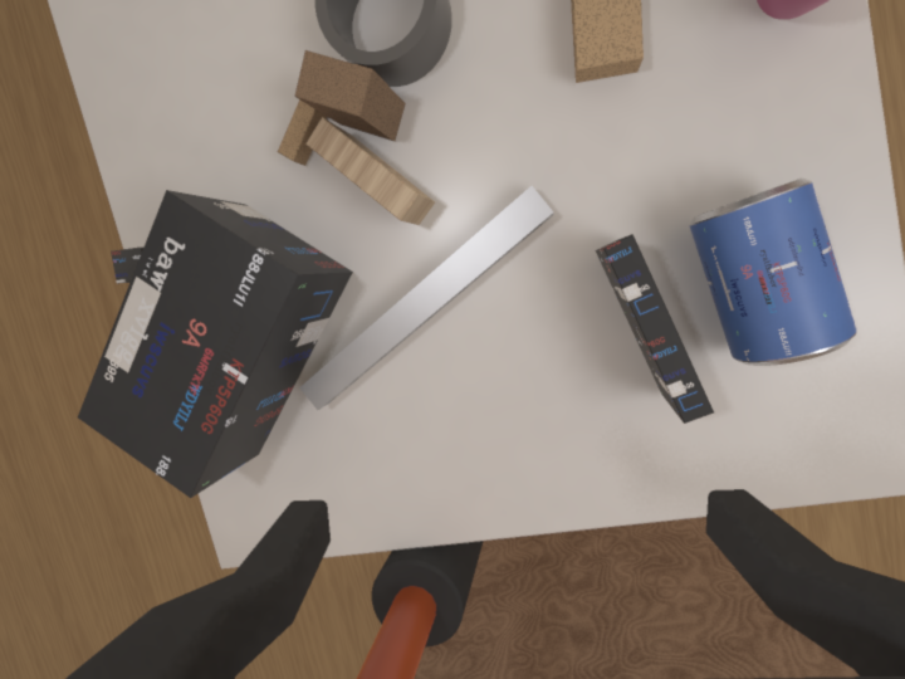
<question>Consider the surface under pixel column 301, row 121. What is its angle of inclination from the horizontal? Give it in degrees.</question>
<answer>1</answer>
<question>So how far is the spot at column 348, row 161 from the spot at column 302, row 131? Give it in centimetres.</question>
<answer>7.0</answer>
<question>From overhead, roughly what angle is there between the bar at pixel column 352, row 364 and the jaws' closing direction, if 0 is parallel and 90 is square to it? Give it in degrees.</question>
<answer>38</answer>
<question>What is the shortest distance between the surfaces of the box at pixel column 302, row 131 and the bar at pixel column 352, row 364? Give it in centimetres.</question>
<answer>14.9</answer>
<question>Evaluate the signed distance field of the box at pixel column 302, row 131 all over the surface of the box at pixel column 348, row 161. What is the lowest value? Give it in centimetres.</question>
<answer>2.2</answer>
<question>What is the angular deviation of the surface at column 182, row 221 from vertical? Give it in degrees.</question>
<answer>90</answer>
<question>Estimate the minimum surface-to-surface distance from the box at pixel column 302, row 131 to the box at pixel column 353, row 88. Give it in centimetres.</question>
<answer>1.2</answer>
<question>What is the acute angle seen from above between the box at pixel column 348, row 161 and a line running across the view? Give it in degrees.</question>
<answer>38</answer>
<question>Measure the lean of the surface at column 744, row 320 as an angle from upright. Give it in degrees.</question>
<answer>37</answer>
